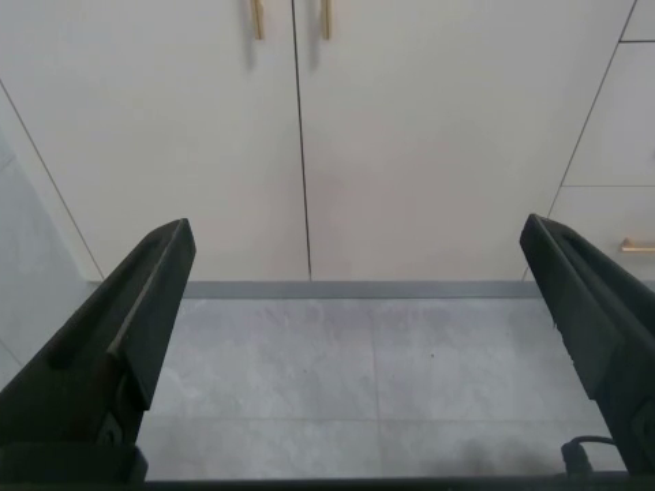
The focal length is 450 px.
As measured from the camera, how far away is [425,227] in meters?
0.80

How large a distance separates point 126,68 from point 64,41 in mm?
78

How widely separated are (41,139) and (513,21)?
688 millimetres

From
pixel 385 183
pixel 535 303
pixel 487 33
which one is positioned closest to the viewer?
pixel 487 33

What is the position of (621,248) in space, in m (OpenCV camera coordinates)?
(0.558, 0.007, 0.832)

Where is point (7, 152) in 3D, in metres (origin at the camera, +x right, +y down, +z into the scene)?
(-0.484, -0.141, 0.664)

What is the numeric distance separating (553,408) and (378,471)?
1.145 feet

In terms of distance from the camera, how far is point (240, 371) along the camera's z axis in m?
0.88

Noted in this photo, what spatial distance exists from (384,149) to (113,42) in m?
0.40

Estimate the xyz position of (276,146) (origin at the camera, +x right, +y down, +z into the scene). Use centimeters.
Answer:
(-7.8, -15.1, 68.3)

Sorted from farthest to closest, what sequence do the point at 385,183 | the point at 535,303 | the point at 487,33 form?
the point at 535,303
the point at 385,183
the point at 487,33

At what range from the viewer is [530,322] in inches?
37.09

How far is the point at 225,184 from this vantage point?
2.401 feet

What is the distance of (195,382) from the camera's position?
857 millimetres

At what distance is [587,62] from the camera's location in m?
0.59

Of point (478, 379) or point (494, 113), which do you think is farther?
point (478, 379)

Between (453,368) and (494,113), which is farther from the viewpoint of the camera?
(453,368)

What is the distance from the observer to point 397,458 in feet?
2.45

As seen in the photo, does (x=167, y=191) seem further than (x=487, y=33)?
Yes

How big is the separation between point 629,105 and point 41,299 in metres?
0.98

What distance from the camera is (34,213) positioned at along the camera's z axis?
2.387 ft

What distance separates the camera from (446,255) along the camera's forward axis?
851 millimetres

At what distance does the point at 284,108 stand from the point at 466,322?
0.60m
